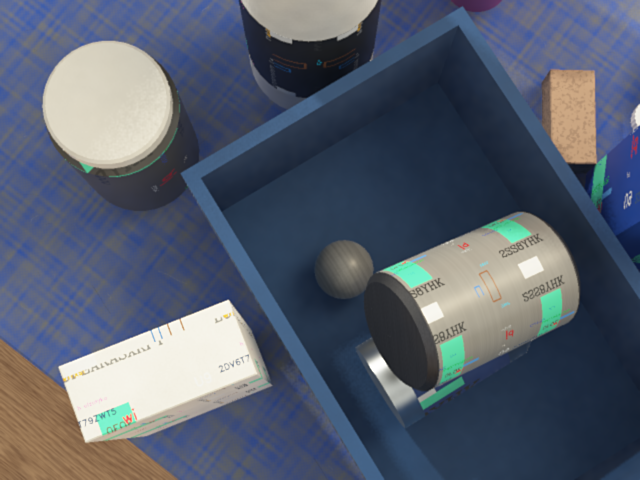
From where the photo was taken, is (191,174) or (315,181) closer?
(191,174)

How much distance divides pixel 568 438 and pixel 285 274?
0.223 meters

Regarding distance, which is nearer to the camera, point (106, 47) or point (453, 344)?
point (453, 344)

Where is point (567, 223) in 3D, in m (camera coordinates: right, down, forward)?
(0.155, -0.010, 0.692)

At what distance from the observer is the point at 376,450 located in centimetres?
74.7

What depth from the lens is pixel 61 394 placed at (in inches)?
56.04

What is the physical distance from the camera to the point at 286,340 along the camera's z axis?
641mm

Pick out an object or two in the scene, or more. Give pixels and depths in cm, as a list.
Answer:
- box [165, 375]: 55.9 cm
- jar [120, 124]: 64.3 cm

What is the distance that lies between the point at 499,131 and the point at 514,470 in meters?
0.229

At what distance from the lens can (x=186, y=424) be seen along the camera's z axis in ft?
2.467

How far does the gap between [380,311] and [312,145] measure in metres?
0.154

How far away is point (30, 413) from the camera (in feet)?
4.657

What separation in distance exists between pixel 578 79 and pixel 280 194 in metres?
0.221

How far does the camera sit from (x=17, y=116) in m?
0.786

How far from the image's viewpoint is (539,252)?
0.635m

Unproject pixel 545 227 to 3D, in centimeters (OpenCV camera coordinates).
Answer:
(13.2, -0.7, 64.6)

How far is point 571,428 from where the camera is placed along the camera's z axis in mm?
749

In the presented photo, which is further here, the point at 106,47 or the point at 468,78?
the point at 468,78
